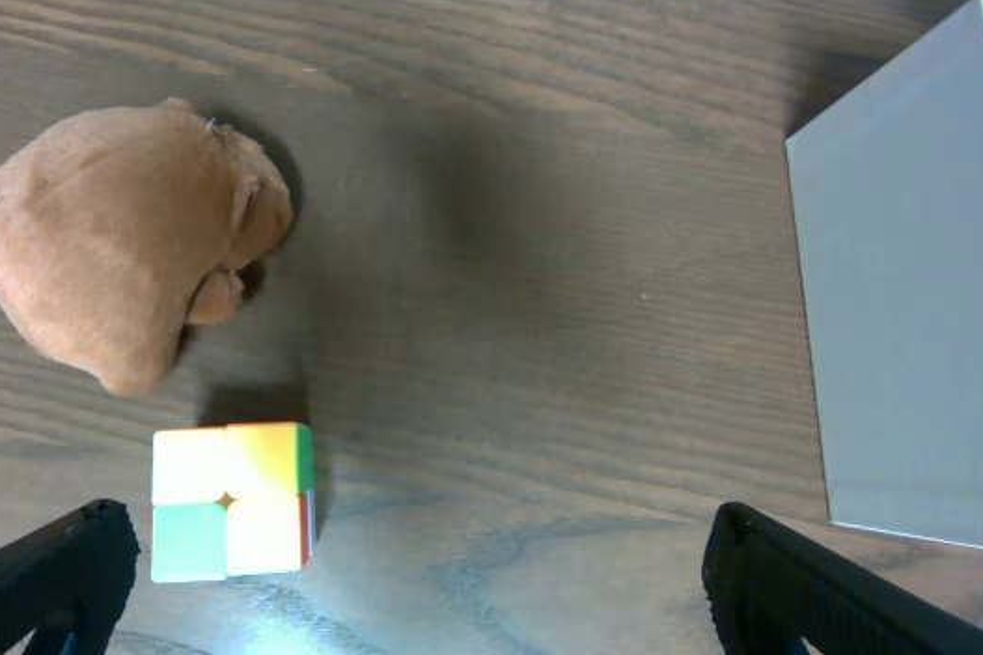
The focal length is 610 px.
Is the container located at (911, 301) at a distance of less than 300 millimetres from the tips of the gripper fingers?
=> Yes.
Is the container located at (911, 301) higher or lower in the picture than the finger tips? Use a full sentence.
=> The container located at (911, 301) is higher in the picture.
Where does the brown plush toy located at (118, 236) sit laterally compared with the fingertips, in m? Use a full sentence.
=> In the left-right direction, the brown plush toy located at (118, 236) is displaced from the claw by 0.092 metres left.
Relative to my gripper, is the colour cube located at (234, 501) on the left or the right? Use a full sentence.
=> Horizontally, the colour cube located at (234, 501) is offset from the gripper to the left.
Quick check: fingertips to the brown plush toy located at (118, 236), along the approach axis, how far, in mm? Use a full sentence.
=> Depth-wise, along the approach, the brown plush toy located at (118, 236) lies in front of the fingers by 111 millimetres.
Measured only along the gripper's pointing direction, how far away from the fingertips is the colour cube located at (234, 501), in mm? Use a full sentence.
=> The along-axis distance from the fingertips to the colour cube located at (234, 501) works out to 85 millimetres.
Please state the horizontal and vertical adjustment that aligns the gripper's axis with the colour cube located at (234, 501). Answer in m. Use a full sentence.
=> To line the gripper up with the colour cube located at (234, 501) in its own frame, it should move 0.059 metres left and 0.072 metres down.
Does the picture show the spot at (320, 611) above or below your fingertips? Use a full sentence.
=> In the picture, the spot at (320, 611) is below the fingertips.
